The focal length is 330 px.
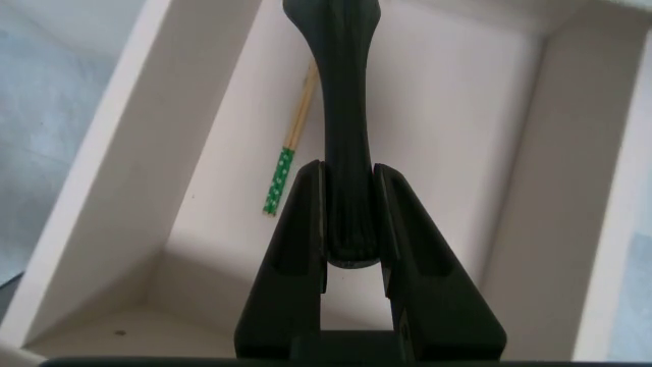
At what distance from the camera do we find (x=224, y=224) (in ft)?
1.213

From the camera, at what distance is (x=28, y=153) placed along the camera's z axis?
0.775 metres

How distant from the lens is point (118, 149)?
241mm

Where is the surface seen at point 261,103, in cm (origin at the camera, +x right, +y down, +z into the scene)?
(-7.3, -9.1, 38.0)

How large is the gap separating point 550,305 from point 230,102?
35.3 centimetres

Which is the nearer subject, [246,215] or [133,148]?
[133,148]

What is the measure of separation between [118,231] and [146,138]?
8.1 cm

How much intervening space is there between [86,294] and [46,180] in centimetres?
68.9

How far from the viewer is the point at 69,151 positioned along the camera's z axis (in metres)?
0.777

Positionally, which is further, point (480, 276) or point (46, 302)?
point (480, 276)

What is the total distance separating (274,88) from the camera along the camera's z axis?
0.380 meters

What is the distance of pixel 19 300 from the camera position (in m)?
0.215

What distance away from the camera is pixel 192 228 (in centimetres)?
36.6

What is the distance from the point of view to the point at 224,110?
37.7 cm

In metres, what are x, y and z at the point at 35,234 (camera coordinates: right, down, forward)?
(-0.647, 0.116, 0.737)

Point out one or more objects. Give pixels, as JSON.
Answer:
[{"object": "black spoon", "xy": [341, 103]}]

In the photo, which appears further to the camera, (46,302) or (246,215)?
(246,215)

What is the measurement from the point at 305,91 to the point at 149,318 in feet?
0.931
